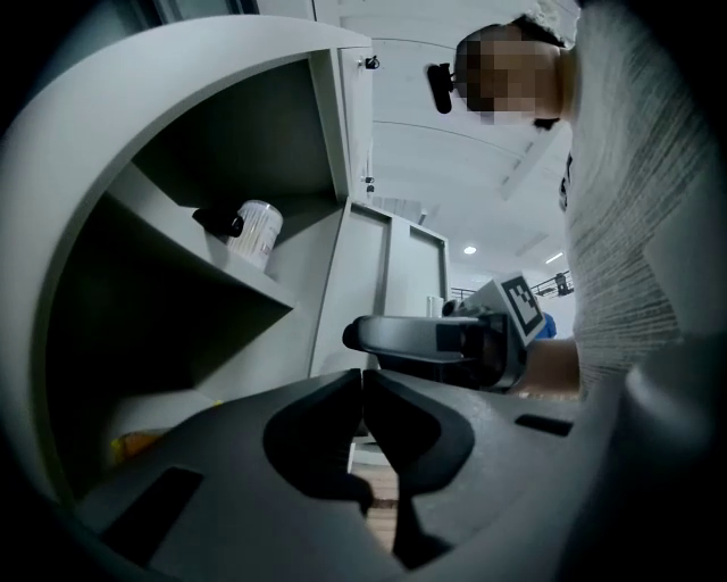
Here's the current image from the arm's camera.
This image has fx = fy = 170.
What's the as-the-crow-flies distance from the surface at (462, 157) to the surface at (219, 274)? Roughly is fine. approx 2122 mm
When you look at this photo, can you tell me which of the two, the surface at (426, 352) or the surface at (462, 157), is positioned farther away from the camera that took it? The surface at (462, 157) is further.
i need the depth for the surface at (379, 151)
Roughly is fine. Estimated at 1442 mm.
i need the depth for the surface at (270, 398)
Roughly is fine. Roughly 63 mm.
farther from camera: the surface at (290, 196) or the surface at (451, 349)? I'd go with the surface at (290, 196).
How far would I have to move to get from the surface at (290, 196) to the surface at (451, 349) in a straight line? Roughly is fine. roughly 412 mm
